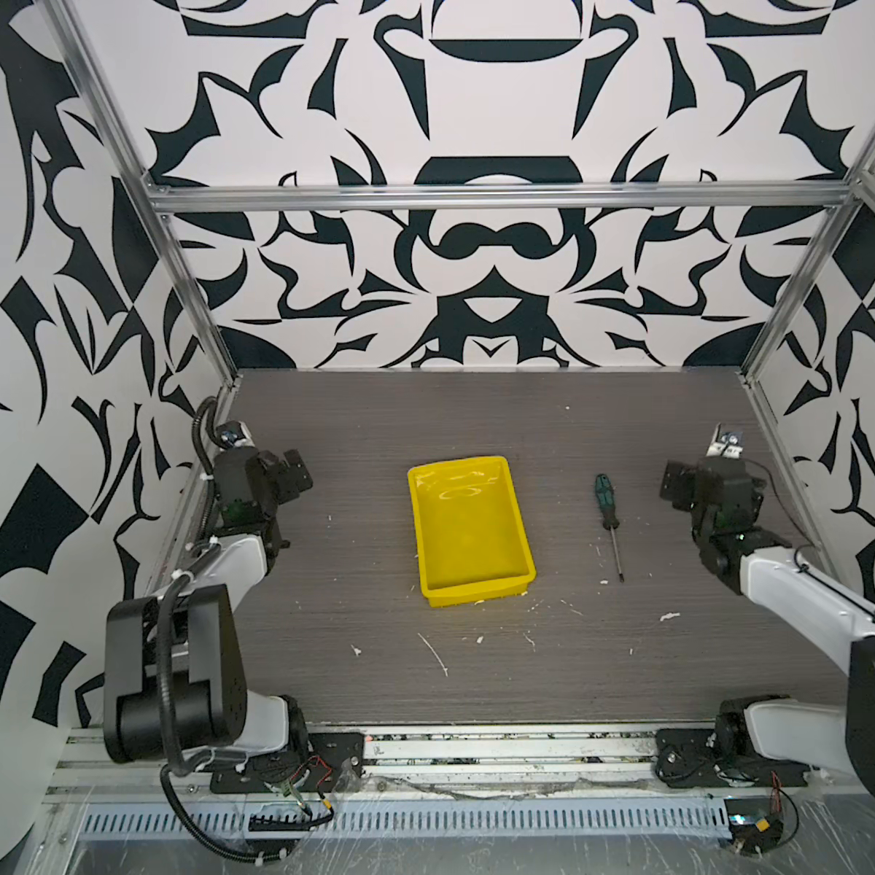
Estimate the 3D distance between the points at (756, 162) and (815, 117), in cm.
9.7
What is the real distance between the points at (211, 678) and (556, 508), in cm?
68.4
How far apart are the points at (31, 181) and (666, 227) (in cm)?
98.3
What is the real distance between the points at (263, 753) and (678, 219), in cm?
105.0
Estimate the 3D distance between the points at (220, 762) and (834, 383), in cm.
116.7
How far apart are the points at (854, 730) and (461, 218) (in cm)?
89.6
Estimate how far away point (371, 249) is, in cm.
105.3
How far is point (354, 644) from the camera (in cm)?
86.2
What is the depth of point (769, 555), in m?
0.614
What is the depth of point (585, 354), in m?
1.259
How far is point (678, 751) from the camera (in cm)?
75.1
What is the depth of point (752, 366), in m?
1.251
